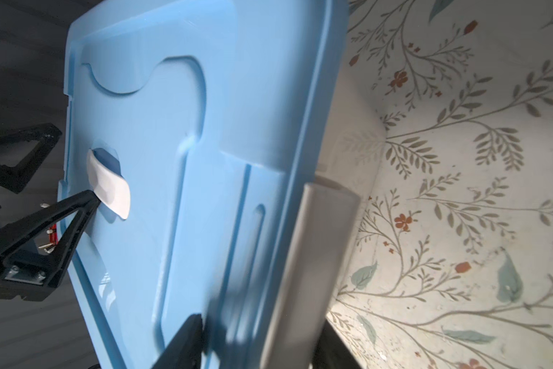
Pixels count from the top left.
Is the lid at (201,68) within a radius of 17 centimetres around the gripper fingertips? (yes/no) Yes.
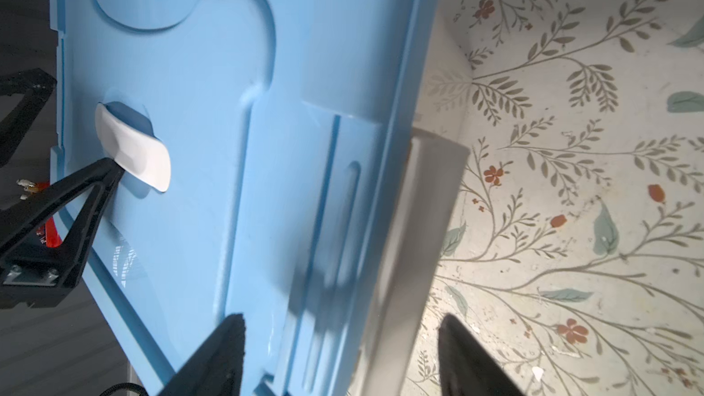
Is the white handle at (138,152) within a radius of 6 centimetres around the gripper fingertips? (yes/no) No.
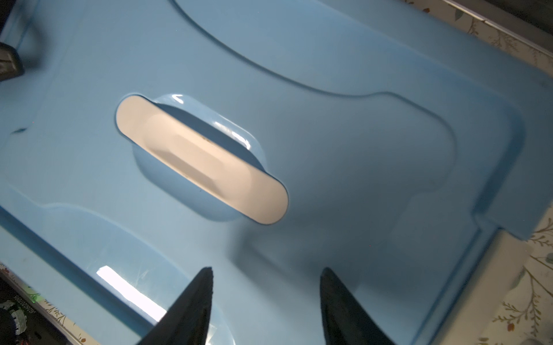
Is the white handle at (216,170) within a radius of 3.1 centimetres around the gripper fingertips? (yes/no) No.
